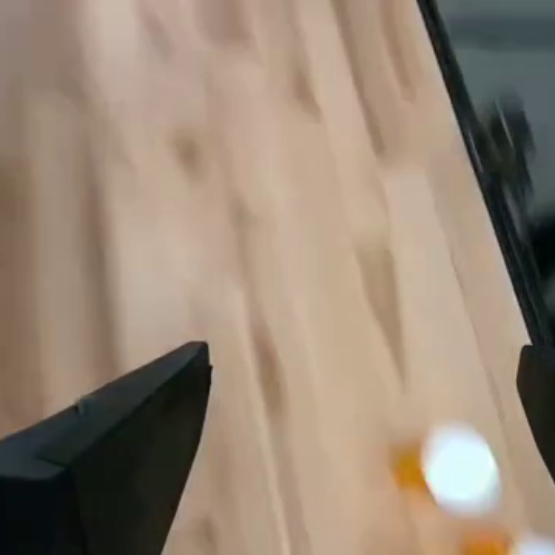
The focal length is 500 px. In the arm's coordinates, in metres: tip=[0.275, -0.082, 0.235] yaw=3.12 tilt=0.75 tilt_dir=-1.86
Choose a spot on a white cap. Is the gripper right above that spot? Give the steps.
White cap: at (460, 466)
Going straight down, the gripper lands at: (256, 440)
Error right in the image: about 0.123 m
Error up in the image: about -0.017 m
Image right, in the arm's axes = (cos(yaw), sin(yaw)) = (cos(3.12), sin(3.12)) = (-1.000, 0.022)
Image up, in the arm's axes = (-sin(yaw), cos(yaw)) = (-0.022, -1.000)
Move = error right * image right + error up * image up = 0.123 * (-1.000, 0.022) + (-0.017) * (-0.022, -1.000) = (-0.123, 0.020) m
New position = tip + move = (0.275, -0.082) + (-0.123, 0.020) = (0.152, -0.062) m
Length of the move = sqrt((-0.123)^2 + 0.020^2) = 0.125 m
Lined up (within 0.02 m)? 0.125 >= 0.02, so no
